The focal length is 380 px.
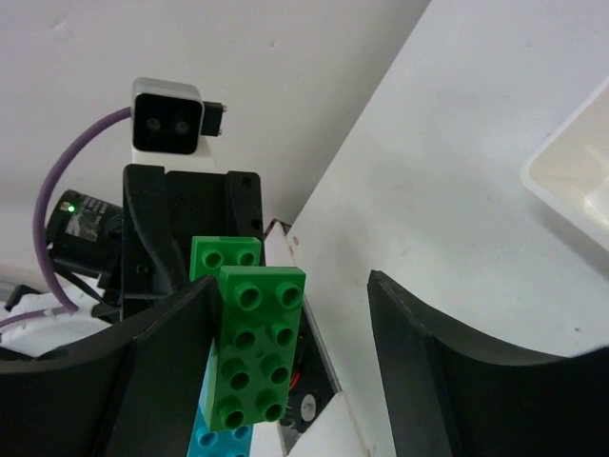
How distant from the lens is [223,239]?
0.178 meters

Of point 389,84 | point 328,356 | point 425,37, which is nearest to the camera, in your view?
point 328,356

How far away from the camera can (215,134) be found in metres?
0.269

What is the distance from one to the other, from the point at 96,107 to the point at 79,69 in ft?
0.183

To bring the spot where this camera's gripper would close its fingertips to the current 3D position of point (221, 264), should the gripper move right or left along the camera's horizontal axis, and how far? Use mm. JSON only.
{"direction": "left", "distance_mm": 34}

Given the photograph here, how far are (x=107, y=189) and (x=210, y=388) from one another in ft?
2.037

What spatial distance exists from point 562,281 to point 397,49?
518 mm

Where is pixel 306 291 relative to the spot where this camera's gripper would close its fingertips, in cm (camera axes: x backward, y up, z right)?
(-41.3, -7.1, 0.6)

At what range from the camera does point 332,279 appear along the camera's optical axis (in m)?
0.515

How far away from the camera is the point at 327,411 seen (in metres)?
0.418

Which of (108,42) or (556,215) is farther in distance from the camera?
(108,42)

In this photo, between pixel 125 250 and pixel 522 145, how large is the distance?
0.329 m

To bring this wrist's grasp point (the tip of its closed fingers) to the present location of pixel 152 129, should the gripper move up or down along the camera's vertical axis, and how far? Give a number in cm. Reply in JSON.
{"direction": "up", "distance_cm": 8.6}

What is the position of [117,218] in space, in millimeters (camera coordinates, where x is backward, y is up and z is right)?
(-287, 10, -145)

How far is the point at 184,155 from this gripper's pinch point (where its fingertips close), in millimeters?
152

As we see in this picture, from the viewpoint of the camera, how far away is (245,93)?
629 mm

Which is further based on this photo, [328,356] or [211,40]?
[211,40]

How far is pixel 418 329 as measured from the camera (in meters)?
0.086

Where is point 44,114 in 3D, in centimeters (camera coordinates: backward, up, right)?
(-57.7, 18.1, -40.7)

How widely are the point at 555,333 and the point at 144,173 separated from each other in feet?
0.942

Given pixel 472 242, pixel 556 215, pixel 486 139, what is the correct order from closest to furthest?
pixel 556 215 → pixel 472 242 → pixel 486 139

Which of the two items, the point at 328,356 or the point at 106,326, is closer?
the point at 106,326

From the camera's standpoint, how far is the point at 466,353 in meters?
0.068

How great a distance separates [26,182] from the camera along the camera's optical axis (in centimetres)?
62.1

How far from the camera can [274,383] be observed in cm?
14.4

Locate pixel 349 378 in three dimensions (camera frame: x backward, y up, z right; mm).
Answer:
(-413, -162, 48)

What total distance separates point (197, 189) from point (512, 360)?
0.714ft
